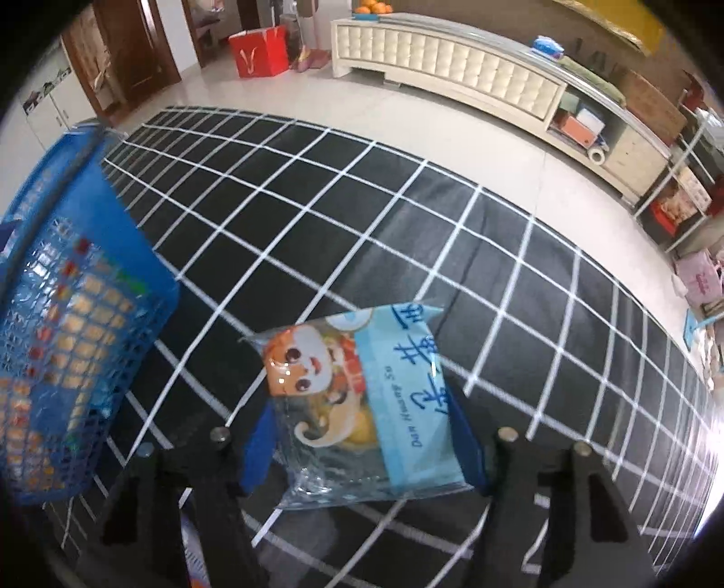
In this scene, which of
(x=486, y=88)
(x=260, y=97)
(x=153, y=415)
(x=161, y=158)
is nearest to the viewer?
(x=153, y=415)

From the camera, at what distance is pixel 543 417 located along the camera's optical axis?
0.135 meters

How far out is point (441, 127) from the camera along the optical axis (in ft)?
3.079

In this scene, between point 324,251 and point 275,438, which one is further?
point 324,251

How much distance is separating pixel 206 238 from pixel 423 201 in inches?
6.70

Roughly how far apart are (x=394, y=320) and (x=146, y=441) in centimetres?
18.0

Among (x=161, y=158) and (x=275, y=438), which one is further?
(x=161, y=158)

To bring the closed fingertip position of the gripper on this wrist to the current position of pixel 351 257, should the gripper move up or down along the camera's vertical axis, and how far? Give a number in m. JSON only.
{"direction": "up", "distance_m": 0.068}

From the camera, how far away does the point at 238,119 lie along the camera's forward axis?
26.0 cm

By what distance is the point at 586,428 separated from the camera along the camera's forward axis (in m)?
0.129

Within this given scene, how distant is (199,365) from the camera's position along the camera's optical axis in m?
0.149

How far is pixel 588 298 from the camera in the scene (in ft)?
0.543

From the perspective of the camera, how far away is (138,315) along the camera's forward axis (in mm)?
130

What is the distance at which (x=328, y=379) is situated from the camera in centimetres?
10.0

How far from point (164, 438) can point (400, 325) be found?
0.164m

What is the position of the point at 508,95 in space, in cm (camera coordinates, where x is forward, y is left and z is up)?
(83.0, -64.4, 93.9)

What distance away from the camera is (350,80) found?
1.146 m

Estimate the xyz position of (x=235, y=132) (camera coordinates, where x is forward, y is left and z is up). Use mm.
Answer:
(247, 147, 200)

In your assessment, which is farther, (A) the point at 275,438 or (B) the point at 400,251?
(B) the point at 400,251

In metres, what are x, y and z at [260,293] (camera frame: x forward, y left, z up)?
(0.168, 0.065, 0.009)

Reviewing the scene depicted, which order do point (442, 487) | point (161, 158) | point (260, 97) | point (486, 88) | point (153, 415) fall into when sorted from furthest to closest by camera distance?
1. point (260, 97)
2. point (486, 88)
3. point (161, 158)
4. point (153, 415)
5. point (442, 487)

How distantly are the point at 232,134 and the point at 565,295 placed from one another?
36.3cm

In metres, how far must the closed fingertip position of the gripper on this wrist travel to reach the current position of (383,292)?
0.060

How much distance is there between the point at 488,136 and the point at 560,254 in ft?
3.537

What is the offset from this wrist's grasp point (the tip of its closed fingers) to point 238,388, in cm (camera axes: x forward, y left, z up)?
(1.5, 7.3, -1.1)

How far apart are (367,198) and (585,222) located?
41.07 inches

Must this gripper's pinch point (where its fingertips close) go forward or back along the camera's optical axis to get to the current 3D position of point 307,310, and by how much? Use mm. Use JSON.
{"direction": "forward", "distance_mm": 34}
